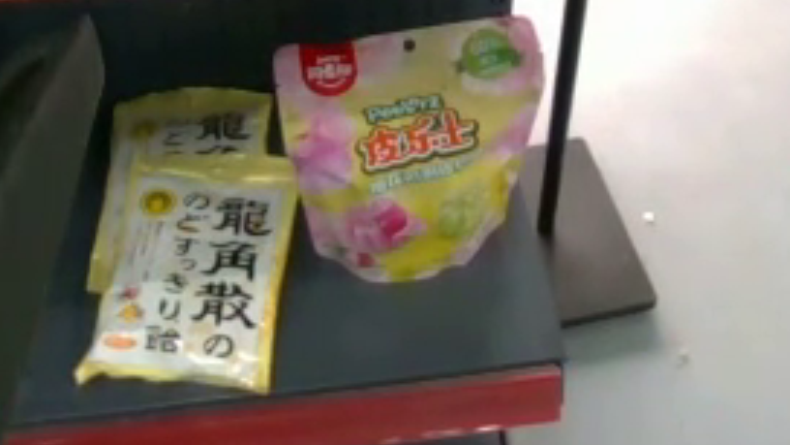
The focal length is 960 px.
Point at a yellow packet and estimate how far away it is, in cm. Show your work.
Location: (207, 228)
Endpoints: (120, 260), (280, 285)
Apparent size = sqrt((280 - 120)^2 + (285 - 260)^2) = 162 px
Actual size: about 12.0 cm
Depth = focal length * actual size / apparent size = 960 * 12.0 / 162 = 71.1 cm
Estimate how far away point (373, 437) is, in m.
0.679
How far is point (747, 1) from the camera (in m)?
1.697
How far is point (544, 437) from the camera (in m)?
1.173
